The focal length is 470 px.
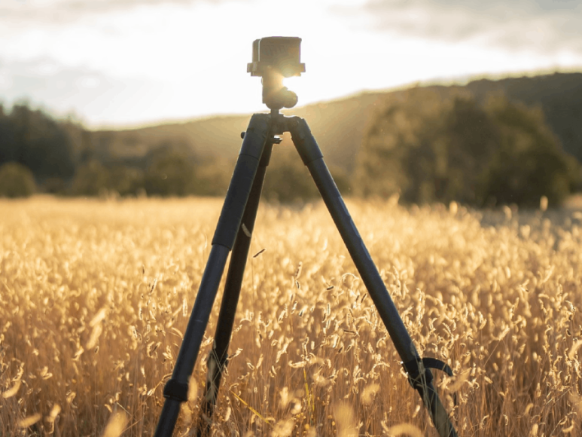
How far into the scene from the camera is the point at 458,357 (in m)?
2.62

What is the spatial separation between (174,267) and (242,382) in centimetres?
102

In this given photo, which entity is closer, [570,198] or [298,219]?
[298,219]

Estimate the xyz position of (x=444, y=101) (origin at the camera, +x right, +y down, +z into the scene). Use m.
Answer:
(6.59, -5.03, 20.42)

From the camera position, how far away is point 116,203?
16638 mm

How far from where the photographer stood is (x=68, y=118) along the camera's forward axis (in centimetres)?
6988

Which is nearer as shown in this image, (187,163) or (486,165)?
(486,165)

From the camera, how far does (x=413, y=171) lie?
19422mm

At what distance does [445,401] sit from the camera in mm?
2315

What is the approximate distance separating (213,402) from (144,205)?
1451 cm

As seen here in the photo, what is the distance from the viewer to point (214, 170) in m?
36.8

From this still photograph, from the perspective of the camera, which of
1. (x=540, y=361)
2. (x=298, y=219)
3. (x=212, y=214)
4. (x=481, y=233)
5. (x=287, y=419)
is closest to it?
(x=287, y=419)

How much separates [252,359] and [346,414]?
3.58 ft

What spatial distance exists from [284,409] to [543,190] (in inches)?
871

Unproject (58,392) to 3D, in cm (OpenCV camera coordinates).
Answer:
(-122, 91, 244)

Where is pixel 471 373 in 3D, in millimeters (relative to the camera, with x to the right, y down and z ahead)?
(838, 718, 2210)

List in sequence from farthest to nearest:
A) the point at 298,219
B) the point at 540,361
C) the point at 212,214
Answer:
the point at 212,214
the point at 298,219
the point at 540,361

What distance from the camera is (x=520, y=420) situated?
2544 millimetres

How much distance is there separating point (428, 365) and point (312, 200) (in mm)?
22986

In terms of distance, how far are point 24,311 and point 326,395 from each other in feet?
6.98

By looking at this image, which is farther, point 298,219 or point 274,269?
point 298,219

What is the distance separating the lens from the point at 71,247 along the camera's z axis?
4.51 m

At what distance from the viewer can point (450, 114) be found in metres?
19.1
